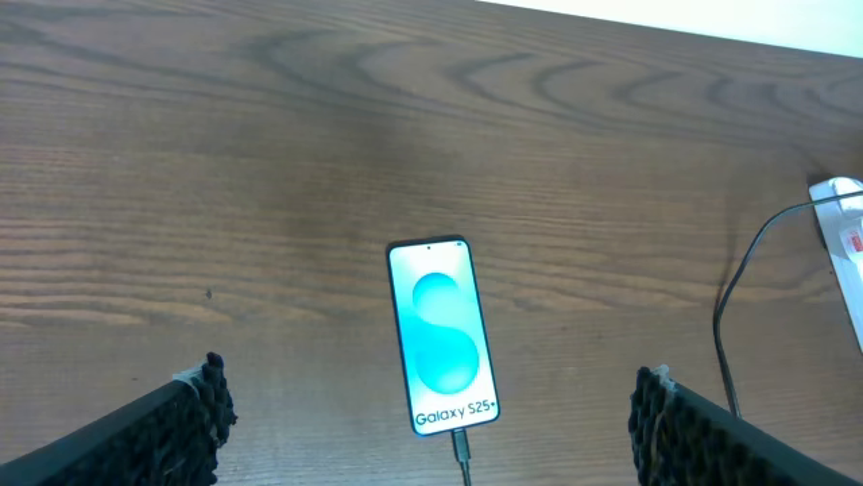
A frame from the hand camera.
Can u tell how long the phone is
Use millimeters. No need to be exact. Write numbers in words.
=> One hundred fifty-eight millimetres
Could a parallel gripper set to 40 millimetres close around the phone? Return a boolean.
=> False
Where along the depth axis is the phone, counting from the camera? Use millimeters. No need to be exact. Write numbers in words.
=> Three hundred sixty-two millimetres
